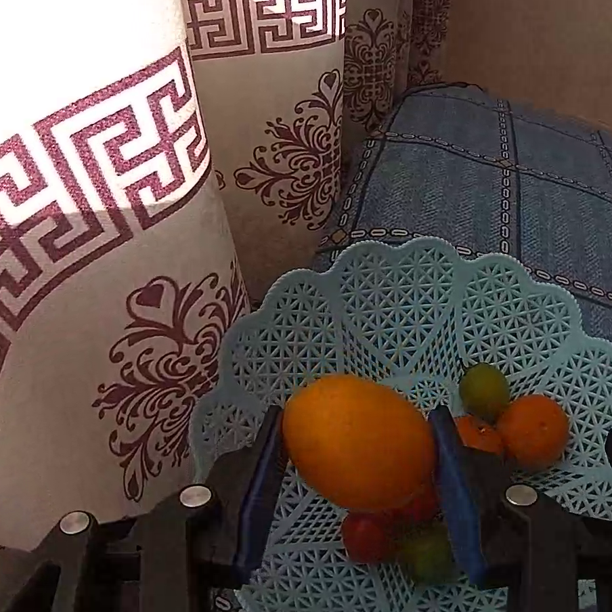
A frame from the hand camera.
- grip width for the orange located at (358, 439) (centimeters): 4
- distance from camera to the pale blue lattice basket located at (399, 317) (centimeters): 24
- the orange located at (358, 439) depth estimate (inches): 4
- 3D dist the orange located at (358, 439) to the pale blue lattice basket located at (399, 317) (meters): 0.15
